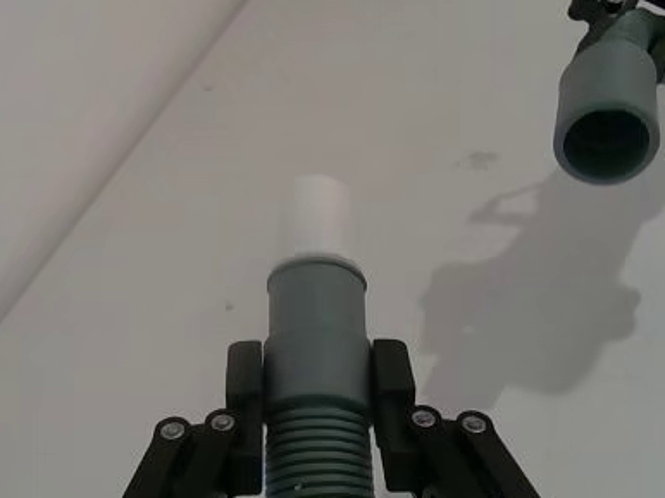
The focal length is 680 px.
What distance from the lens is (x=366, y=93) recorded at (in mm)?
546

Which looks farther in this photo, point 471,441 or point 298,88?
point 298,88

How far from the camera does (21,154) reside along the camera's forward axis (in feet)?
1.73

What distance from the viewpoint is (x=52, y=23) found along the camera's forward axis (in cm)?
54.2

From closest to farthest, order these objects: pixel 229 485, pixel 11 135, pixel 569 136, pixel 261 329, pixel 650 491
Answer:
1. pixel 229 485
2. pixel 569 136
3. pixel 650 491
4. pixel 261 329
5. pixel 11 135

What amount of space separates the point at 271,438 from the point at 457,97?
0.41 metres

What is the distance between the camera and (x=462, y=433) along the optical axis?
0.14 m

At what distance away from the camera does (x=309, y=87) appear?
57.8cm

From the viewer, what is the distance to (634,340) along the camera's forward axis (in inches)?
12.94

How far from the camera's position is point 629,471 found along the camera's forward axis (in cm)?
28.3

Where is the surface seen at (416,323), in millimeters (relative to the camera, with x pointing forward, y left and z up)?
(368, -45, -40)

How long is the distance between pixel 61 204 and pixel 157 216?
110mm

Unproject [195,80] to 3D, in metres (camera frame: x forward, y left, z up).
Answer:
(0.643, 0.130, 0.159)

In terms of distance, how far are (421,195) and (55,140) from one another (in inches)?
12.37

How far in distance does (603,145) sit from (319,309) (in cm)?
11.6

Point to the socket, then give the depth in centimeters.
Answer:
(610, 112), 22.1 centimeters

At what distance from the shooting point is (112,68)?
0.61 meters

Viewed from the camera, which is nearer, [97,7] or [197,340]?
[197,340]
